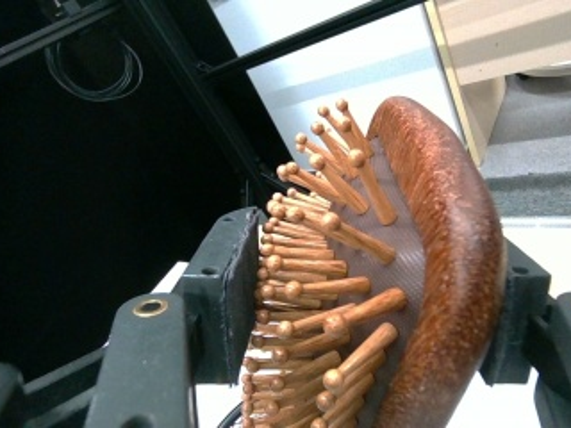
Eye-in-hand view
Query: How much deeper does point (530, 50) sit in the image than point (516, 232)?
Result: 72.9 centimetres
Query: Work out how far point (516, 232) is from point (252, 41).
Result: 136.2 centimetres
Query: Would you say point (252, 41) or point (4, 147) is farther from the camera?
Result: Point (252, 41)
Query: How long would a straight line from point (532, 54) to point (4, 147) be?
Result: 151.1 centimetres
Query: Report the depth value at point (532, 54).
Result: 105.6 centimetres
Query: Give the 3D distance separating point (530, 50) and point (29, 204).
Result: 151.1 centimetres
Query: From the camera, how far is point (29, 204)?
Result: 117.4 centimetres
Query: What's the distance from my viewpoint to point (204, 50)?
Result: 131.1 centimetres
